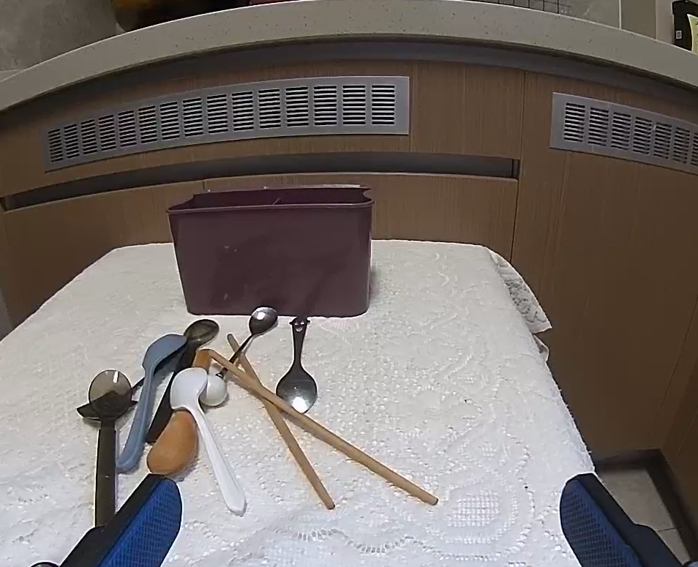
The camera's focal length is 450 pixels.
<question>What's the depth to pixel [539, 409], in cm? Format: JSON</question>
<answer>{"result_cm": 27.9}</answer>
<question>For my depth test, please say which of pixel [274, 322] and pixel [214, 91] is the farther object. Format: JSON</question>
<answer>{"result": "pixel [214, 91]"}</answer>
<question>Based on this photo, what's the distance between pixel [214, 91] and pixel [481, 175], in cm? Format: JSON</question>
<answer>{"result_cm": 38.5}</answer>
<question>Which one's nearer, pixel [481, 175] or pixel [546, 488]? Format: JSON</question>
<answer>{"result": "pixel [546, 488]"}</answer>
